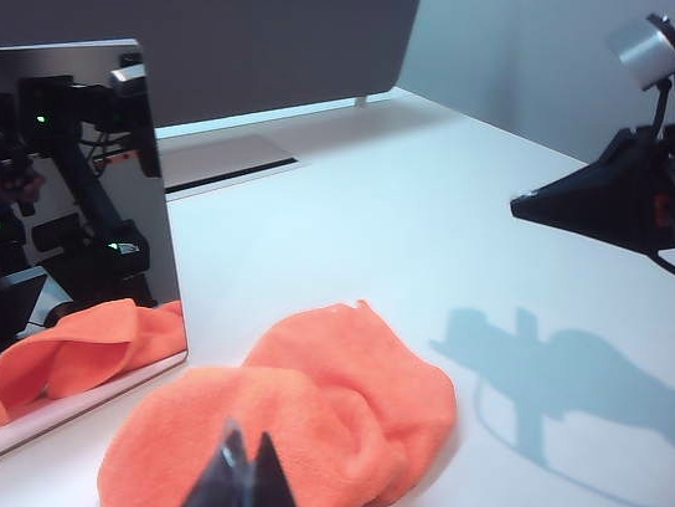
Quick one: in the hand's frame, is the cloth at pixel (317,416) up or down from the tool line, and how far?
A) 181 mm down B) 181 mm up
A) 181 mm down
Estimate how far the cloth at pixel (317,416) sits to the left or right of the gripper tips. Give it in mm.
16 mm right.
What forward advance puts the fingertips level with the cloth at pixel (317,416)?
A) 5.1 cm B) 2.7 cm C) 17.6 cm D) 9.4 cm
C) 17.6 cm
